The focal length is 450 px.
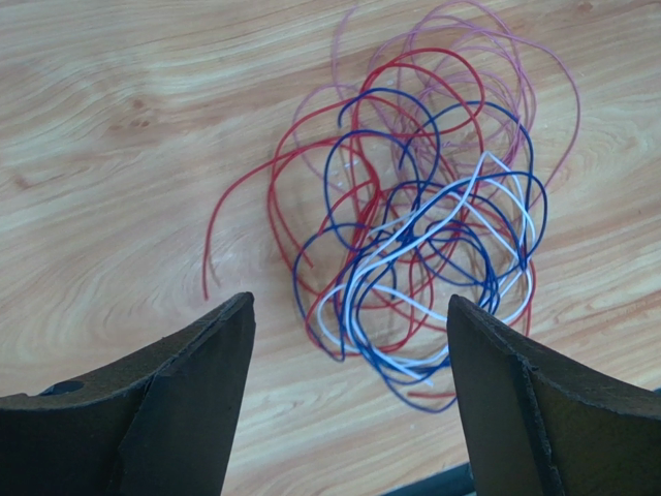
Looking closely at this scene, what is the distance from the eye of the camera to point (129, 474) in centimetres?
6.8

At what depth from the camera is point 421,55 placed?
0.265 meters

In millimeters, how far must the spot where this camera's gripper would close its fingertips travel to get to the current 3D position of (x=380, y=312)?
134

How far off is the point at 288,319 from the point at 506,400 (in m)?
0.195

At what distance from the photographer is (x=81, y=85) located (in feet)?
0.834

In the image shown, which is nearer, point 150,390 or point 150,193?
point 150,390

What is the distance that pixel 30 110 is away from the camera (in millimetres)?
254

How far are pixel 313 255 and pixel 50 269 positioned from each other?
152mm

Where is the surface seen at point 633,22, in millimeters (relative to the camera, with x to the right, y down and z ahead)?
(193, -143, 272)

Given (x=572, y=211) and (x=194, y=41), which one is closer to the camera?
(x=194, y=41)

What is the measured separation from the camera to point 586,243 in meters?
0.284

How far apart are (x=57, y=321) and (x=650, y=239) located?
0.378 meters

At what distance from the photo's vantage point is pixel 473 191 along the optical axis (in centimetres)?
27.3

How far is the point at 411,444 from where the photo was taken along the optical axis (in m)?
0.290

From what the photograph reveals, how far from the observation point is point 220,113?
0.261 meters

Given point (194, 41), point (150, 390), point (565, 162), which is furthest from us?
point (565, 162)

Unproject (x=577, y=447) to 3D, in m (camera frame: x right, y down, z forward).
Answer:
(0.036, 0.029, 0.062)

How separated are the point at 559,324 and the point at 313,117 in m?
0.209

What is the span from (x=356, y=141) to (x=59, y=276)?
19.0 cm

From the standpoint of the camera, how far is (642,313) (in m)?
0.292

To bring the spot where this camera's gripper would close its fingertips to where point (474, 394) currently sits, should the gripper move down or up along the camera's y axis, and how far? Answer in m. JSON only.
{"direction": "down", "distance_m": 0.019}

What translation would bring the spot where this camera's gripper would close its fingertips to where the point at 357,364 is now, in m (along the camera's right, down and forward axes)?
(0.011, 0.054, 0.132)

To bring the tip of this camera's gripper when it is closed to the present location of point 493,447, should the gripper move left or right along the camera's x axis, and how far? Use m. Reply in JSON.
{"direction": "right", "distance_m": 0.031}

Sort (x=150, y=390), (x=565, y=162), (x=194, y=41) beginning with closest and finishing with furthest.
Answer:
(x=150, y=390) → (x=194, y=41) → (x=565, y=162)

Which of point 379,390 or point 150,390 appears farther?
point 379,390

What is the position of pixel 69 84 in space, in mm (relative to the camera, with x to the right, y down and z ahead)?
(-145, -91, 254)

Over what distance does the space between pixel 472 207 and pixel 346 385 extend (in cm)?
13.7
